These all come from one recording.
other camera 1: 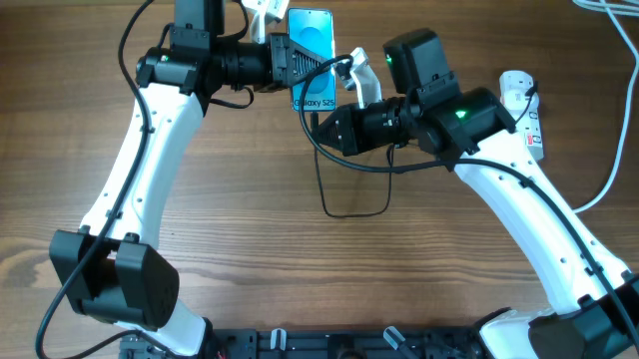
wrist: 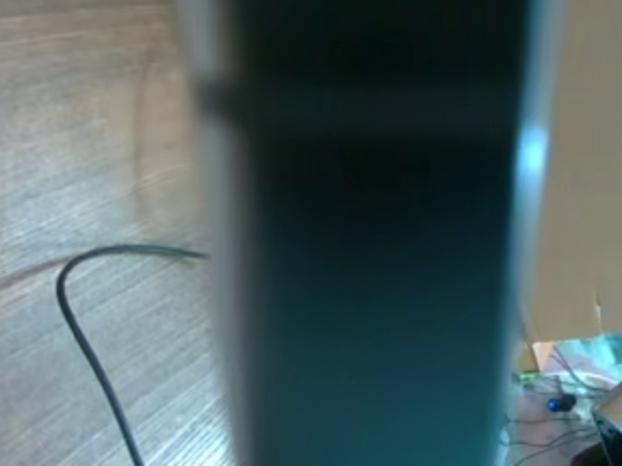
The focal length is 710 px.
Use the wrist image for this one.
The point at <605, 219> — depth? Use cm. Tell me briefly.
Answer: Roughly 85 cm from the viewpoint.
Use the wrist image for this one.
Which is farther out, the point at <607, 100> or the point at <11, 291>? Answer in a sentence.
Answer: The point at <607, 100> is deeper.
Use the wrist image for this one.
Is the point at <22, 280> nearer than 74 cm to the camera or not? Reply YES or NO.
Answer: YES
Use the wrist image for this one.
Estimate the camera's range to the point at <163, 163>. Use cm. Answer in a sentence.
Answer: The depth is 48 cm.
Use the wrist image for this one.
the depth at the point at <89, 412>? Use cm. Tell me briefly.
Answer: 41 cm from the camera.
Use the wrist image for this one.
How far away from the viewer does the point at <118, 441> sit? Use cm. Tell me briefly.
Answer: Around 42 cm.
